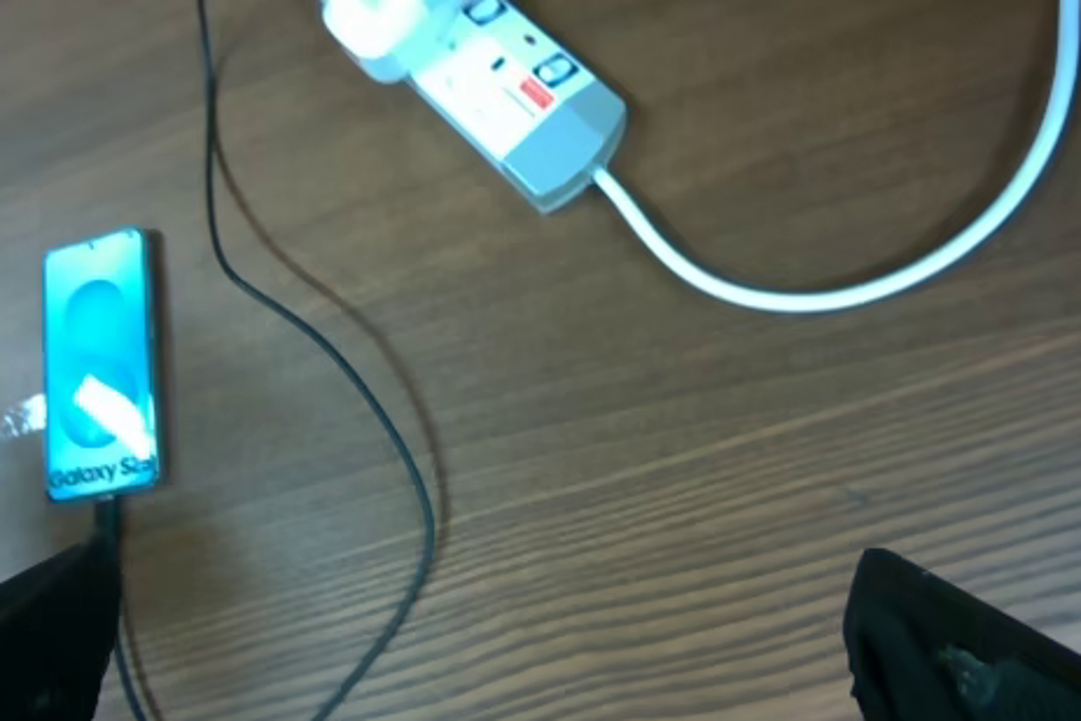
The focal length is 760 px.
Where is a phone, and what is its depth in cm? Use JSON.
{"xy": [103, 435], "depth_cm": 40.1}
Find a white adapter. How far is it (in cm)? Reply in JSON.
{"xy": [421, 19], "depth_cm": 37.0}
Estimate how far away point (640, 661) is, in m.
0.33
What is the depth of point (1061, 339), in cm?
32.3
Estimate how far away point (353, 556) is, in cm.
36.4
